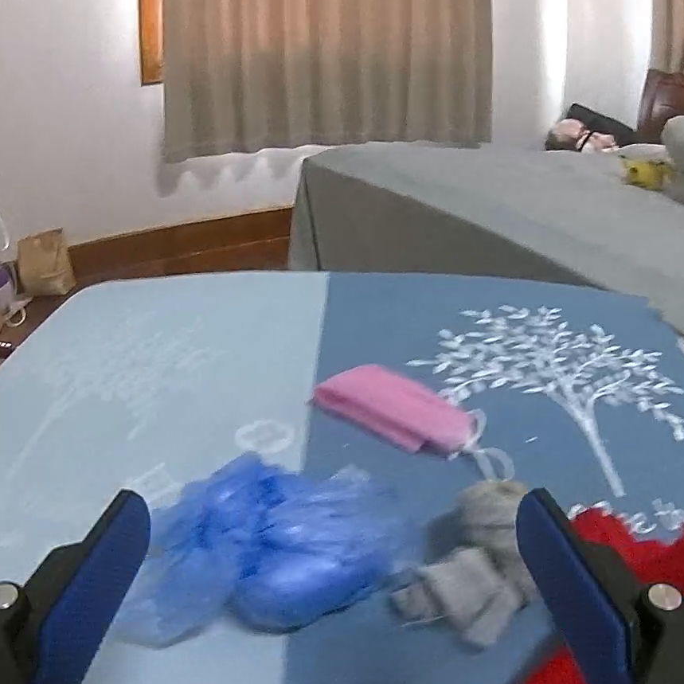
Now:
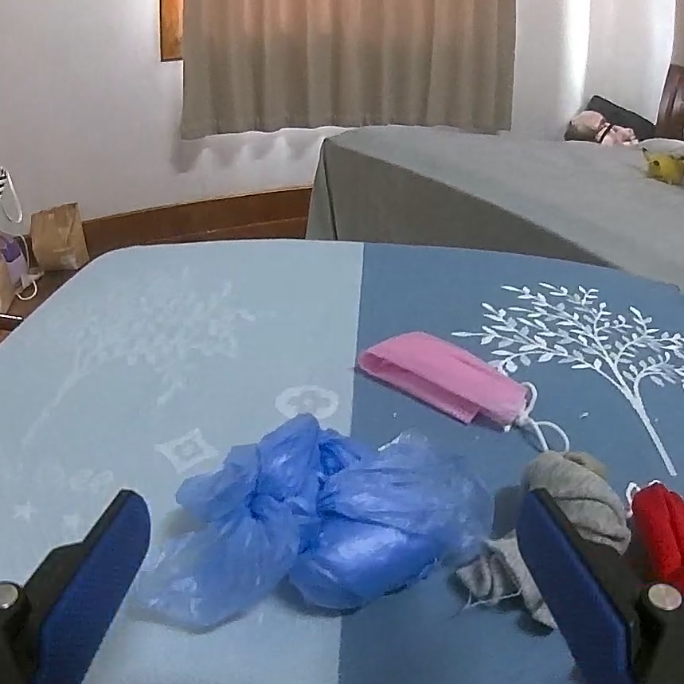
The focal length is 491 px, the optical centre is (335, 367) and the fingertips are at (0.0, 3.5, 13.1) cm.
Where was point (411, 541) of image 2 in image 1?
[343, 568]
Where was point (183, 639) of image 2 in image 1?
[146, 653]
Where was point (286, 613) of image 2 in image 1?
[235, 631]
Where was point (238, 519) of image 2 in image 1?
[189, 548]
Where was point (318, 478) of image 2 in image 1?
[259, 512]
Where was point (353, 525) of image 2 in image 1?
[287, 553]
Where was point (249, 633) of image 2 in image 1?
[203, 648]
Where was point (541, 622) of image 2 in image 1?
[472, 642]
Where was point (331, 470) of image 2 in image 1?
[272, 503]
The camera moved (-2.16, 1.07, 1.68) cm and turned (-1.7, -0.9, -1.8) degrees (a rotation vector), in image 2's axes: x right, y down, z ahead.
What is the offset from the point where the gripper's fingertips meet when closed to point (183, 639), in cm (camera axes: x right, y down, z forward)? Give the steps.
Match in image 1: (146, 653)
Lens distortion: too large to triangulate
Depth by eye ≈ 14.6 cm
Right of the camera ≈ -5.3 cm
Down from the camera ≈ 9.4 cm
From the fingertips = (right, down, depth) − fingertips = (-5.3, 9.4, 14.6) − (0.0, 3.5, 13.1) = (-5.3, 5.9, 1.5) cm
Is that point where the fingertips would close? no
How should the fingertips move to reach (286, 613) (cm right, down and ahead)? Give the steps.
Match in image 1: (235, 631)
Lens distortion: too large to triangulate
Depth by eye ≈ 15.8 cm
Right of the camera ≈ -1.8 cm
Down from the camera ≈ 8.7 cm
From the fingertips = (right, down, depth) − fingertips = (-1.8, 8.7, 15.8) − (0.0, 3.5, 13.1) = (-1.8, 5.2, 2.7) cm
Is that point where the fingertips would close? no
